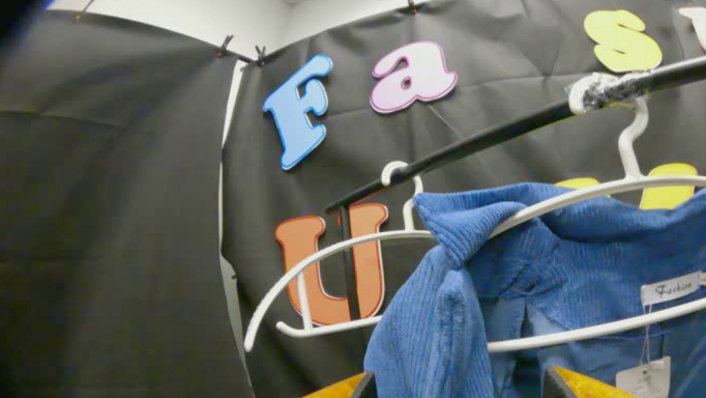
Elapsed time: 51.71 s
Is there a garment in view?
Yes, a garment is hanging in view.
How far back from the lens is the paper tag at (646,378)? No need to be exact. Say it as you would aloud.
Five inches.
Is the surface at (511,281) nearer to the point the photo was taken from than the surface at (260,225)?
Yes.
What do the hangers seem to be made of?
The hangers seem to be made of white plastic.
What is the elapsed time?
The elapsed time is 51.71 s.
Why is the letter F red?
The letter F is actually blue, not red.
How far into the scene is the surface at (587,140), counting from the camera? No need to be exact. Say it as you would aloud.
Nineteen inches.
